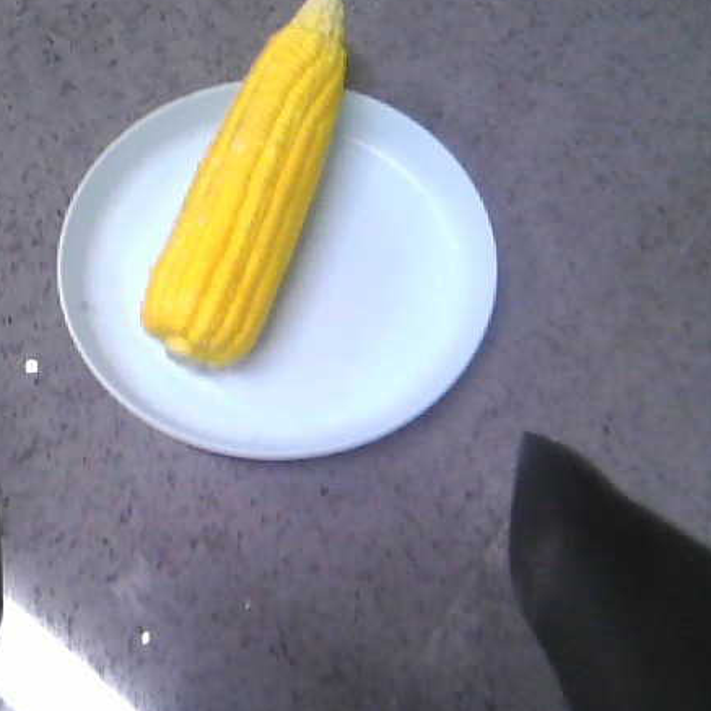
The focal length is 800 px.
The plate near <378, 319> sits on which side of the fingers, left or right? right
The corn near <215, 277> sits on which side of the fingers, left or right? left
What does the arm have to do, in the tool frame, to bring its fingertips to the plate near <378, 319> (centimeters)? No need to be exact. right 5 centimeters / down 5 centimeters / forward 22 centimeters
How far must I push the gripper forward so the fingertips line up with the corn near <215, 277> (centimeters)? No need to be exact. around 19 centimeters
